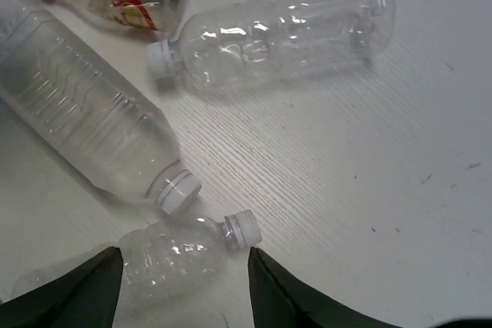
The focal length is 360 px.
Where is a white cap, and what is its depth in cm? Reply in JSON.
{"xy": [162, 67], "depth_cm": 31.7}
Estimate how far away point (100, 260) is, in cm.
12.7
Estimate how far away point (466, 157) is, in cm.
32.9
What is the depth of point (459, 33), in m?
0.337
